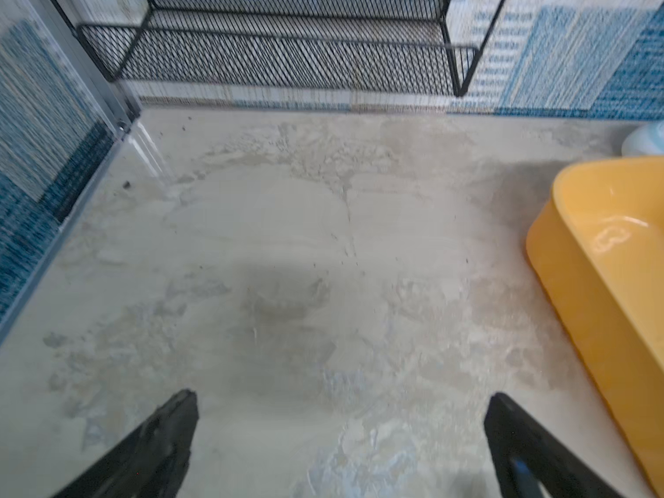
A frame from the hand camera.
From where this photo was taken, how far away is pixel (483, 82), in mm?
It's roughly 341 millimetres from the lens.
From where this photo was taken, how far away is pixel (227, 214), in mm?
It's roughly 287 millimetres from the lens.
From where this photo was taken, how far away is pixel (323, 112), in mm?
It's roughly 370 millimetres from the lens.
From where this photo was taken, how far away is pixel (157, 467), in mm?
It's roughly 81 millimetres from the lens.
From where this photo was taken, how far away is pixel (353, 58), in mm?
It's roughly 324 millimetres from the lens.
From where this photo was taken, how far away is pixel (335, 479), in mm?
It's roughly 181 millimetres from the lens.
